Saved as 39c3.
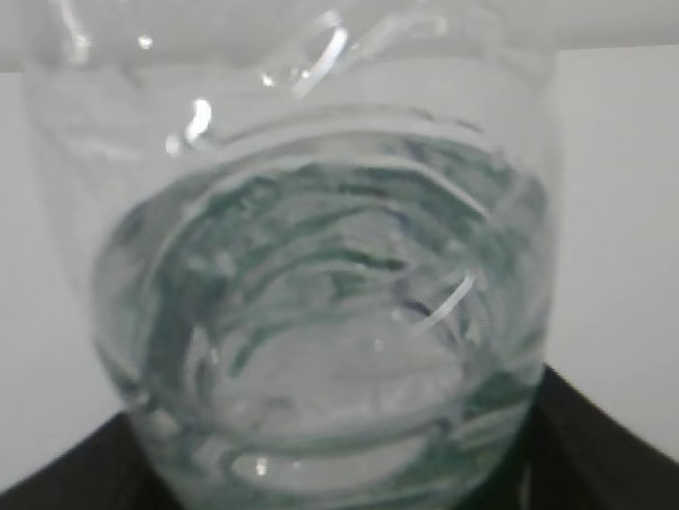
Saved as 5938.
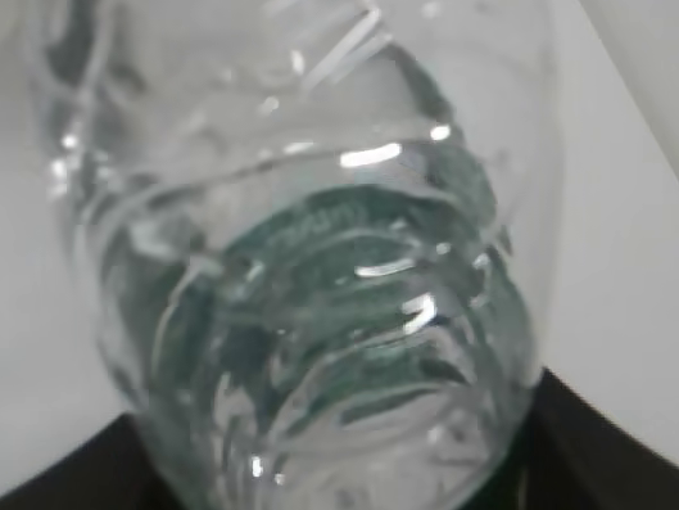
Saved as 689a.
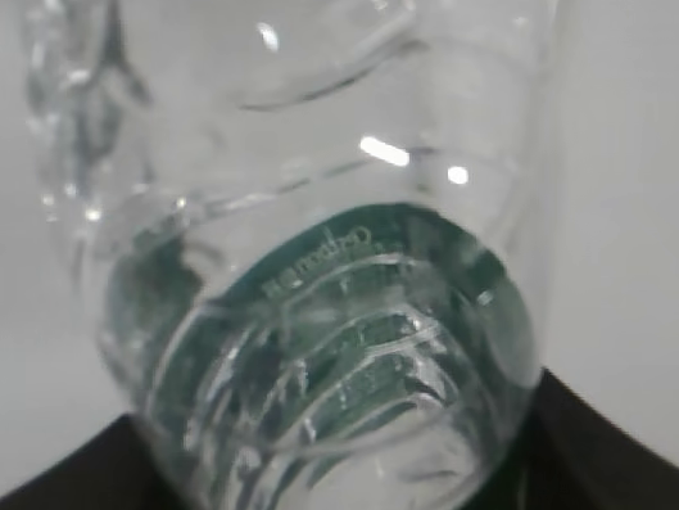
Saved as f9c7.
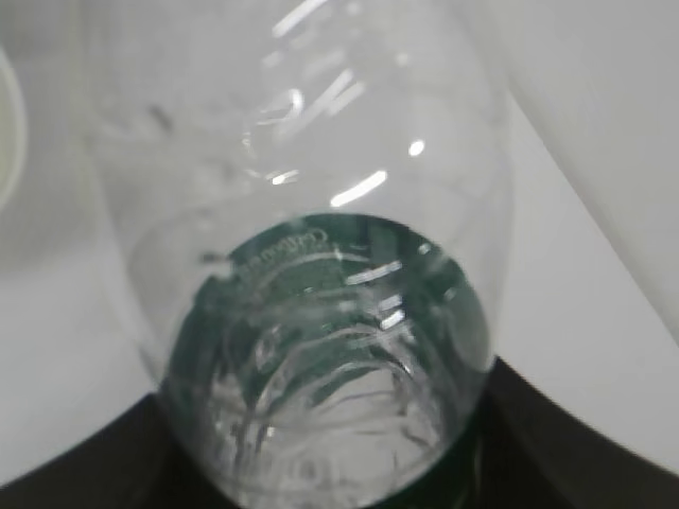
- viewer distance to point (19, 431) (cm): 21.3
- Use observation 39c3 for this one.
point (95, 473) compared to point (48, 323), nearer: point (95, 473)
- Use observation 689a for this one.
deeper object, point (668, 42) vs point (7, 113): point (668, 42)
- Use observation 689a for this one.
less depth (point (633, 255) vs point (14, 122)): point (14, 122)
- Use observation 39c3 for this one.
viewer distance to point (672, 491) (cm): 7.0
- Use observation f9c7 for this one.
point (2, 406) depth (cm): 21.1
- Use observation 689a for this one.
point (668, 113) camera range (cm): 29.5
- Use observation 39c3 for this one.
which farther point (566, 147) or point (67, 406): point (566, 147)
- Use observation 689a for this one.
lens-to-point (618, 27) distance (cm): 29.0
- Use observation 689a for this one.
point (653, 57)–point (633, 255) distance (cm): 9.6
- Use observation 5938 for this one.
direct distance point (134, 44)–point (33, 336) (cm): 12.3
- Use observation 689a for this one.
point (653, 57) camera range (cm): 29.1
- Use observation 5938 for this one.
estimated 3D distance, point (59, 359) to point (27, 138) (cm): 8.6
